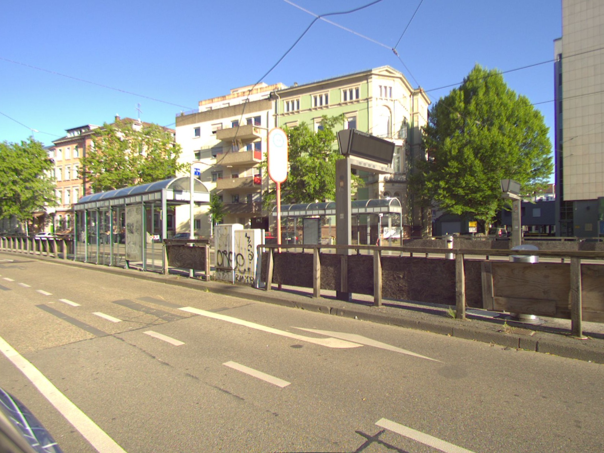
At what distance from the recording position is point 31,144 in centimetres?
5873

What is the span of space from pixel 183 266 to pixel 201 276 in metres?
0.73

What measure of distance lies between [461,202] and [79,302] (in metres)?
27.7

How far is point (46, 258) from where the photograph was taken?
20013 mm

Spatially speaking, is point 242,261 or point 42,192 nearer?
point 242,261

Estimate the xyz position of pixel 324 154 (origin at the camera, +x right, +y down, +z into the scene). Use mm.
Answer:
(1980, -6168, 33291)

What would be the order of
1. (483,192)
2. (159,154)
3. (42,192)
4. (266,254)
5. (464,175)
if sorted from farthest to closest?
(42,192)
(159,154)
(483,192)
(464,175)
(266,254)

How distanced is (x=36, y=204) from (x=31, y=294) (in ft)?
183

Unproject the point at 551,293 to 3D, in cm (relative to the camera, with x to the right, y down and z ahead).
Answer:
(316, 82, 465)

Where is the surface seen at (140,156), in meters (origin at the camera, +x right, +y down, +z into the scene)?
(-20.37, -8.64, 48.53)

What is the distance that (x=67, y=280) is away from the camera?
11920 millimetres

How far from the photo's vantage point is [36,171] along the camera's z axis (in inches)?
2183

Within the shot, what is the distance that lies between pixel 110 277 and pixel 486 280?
11.3 m

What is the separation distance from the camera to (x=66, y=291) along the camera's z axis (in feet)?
31.6

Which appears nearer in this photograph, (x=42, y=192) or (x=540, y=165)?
(x=540, y=165)

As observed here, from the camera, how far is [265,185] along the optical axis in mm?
41382

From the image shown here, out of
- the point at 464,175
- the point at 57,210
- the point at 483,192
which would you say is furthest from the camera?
the point at 57,210

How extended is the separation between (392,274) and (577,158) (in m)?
35.1

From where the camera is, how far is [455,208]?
28956mm

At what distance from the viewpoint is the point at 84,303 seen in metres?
7.99

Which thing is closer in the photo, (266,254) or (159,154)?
(266,254)

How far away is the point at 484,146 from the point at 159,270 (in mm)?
24448

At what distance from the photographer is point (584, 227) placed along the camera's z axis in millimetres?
31990
